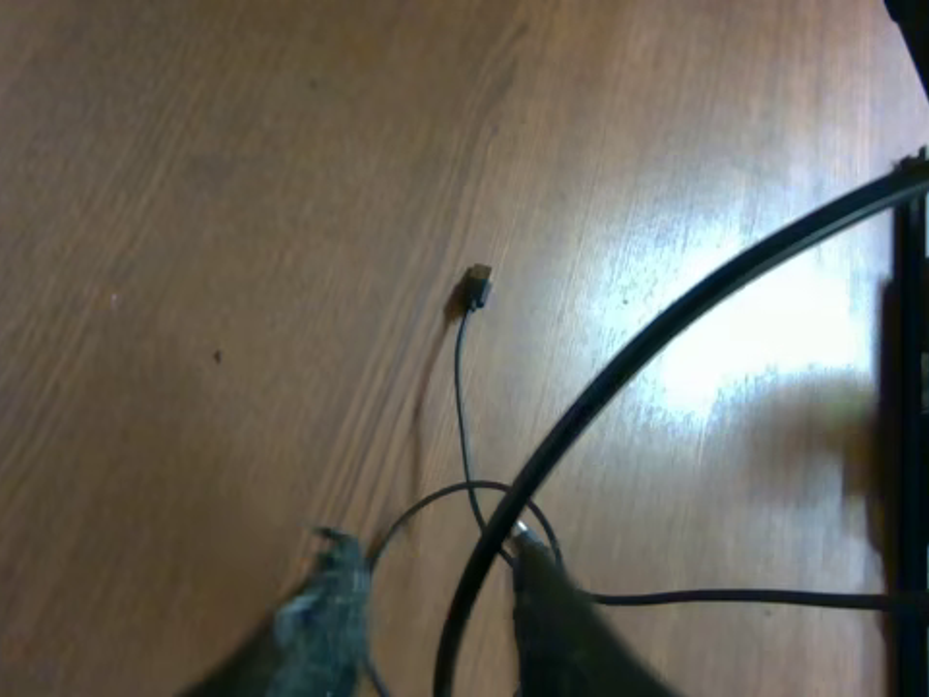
### Measured only along the gripper's pointing direction, how far away from the fingertips is the small plug? (Unit: centimeters)
28.6 cm

### Which side would I find the small plug on relative to my fingers, left or right?
right

